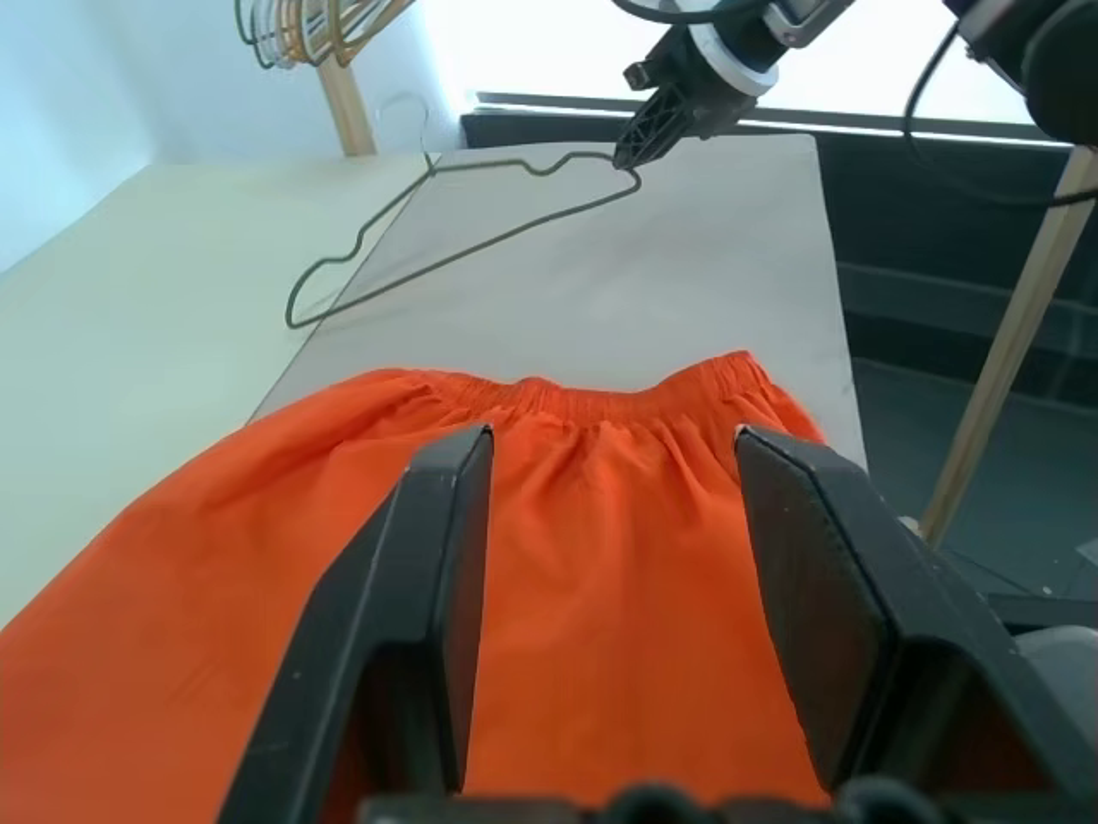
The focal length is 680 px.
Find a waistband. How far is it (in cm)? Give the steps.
Location: (723, 378)
Opposite edges: (446, 401), (768, 381)
Span in pixels = √((768 − 446)² + (401 − 381)²) = 323 px
True span ≈ 18.3 cm
Depth = focal length × true span / span in pixels = 680 × 18.3 / 323 = 38.5 cm
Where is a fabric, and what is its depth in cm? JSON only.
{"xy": [630, 670], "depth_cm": 27.2}
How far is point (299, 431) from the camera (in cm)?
36.9
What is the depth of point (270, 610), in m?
0.302
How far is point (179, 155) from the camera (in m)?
0.859
